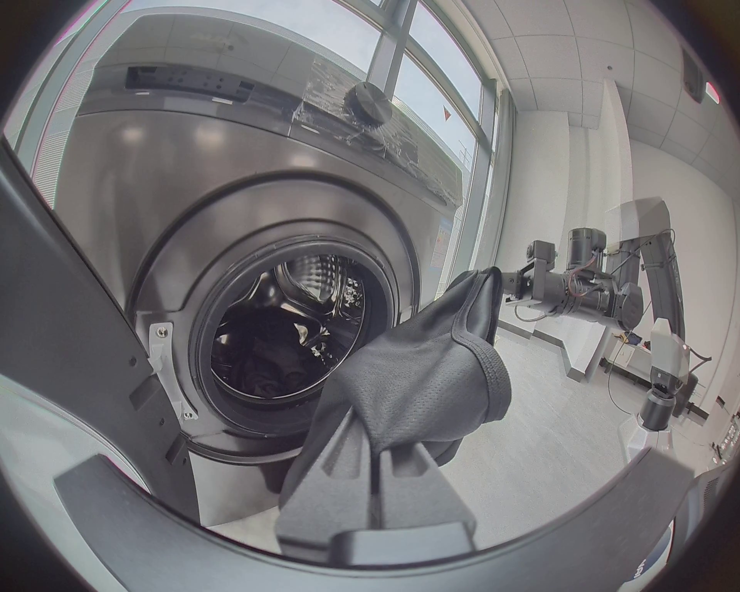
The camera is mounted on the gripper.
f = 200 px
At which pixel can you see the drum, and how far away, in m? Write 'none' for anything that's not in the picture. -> (262, 362), 0.390 meters
